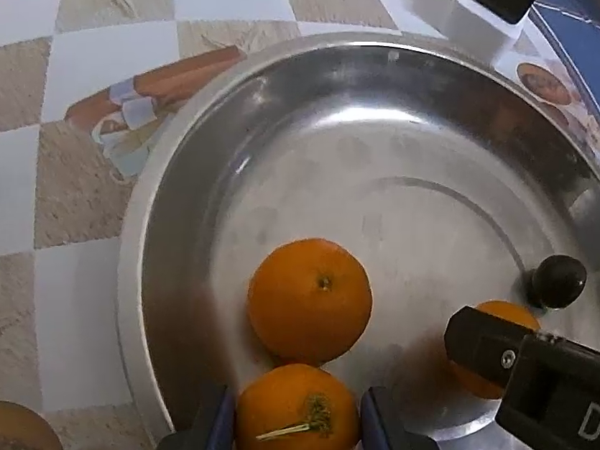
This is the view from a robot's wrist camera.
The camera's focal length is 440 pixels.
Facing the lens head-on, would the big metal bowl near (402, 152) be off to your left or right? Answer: left
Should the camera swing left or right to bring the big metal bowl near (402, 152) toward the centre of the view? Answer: right
